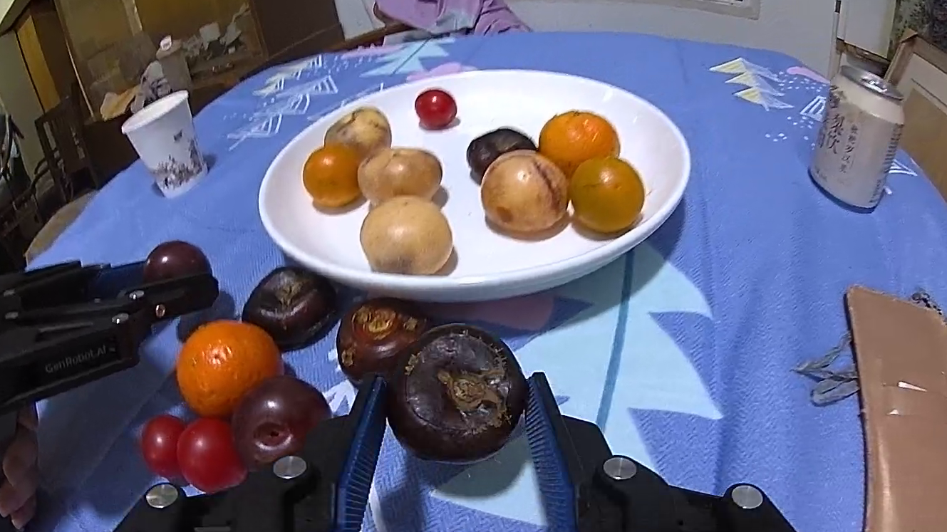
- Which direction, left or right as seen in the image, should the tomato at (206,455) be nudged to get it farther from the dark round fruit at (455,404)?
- Left
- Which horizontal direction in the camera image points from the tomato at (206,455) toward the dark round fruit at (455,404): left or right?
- Right
